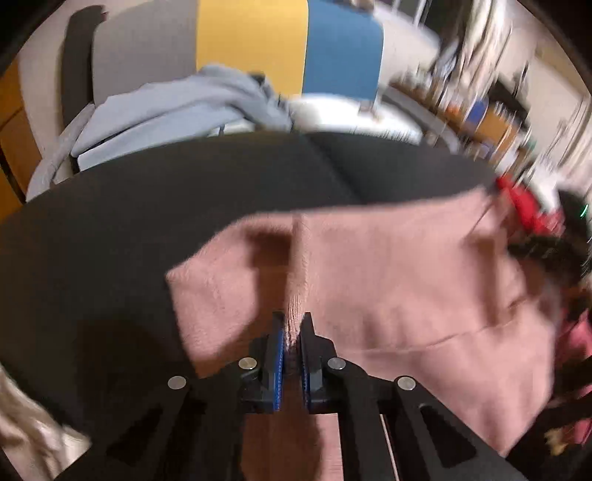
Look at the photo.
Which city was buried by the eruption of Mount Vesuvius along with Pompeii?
Herculaneum
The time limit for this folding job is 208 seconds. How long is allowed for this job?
The job is allowed 208 seconds.
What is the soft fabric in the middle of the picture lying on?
The pink fabric is lying on a black tabletop.
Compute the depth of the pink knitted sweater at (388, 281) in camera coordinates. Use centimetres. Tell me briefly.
In camera coordinates, the pink knitted sweater at (388, 281) has a depth of 17.3cm.
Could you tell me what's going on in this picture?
A black gripper is pinching a piece of soft pink fabric on a dark tabletop, with a seat and a cluttered area blurred in the background.
